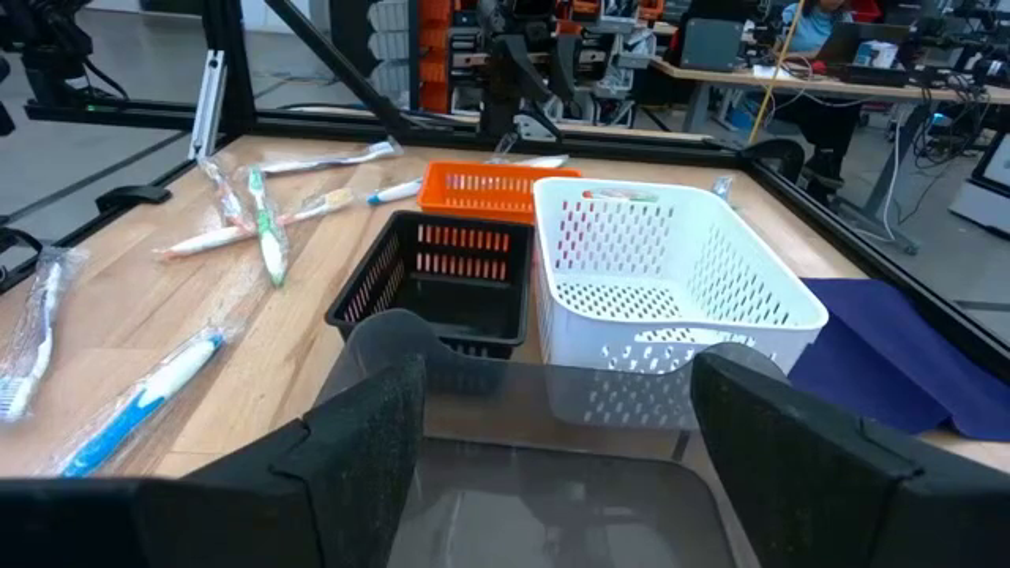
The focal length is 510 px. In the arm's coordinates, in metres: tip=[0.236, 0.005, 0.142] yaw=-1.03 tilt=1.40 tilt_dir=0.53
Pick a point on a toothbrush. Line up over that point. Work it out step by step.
Toothbrush: at (177, 369)
Spot straight below the gripper: below the image
Offset right in the image ≈ -0.199 m
Offset up in the image ≈ 0.147 m
Image right, in the arm's axes = (cos(yaw), sin(yaw)) = (cos(-1.03), sin(-1.03)) = (0.515, -0.857)
Image up, in the arm's axes = (-sin(yaw), cos(yaw)) = (0.857, 0.515)
Move = offset right × image right + offset up × image up = -0.199 × (0.515, -0.857) + 0.147 × (0.857, 0.515) = (0.023, 0.246) m
Target = tip + move = (0.236, 0.005) + (0.023, 0.246) = (0.259, 0.251) m
Distance to move = √(0.023² + 0.246²) = 0.247 m
Lined up to begin with (within 0.02 m)? 0.247 ≥ 0.02, so no
